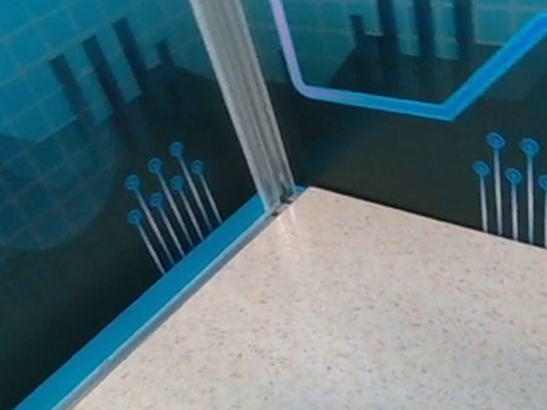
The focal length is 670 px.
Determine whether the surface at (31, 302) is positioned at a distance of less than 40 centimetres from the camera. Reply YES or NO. NO
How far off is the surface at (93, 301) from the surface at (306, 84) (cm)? 36.9 centimetres
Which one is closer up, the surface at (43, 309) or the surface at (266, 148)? The surface at (43, 309)
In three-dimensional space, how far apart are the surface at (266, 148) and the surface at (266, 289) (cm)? 22.8 centimetres
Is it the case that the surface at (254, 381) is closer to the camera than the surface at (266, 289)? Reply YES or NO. YES
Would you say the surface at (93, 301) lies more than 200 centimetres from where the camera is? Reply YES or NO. NO
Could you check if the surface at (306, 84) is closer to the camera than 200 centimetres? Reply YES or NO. YES
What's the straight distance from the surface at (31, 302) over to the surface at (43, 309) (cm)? 1.8 centimetres
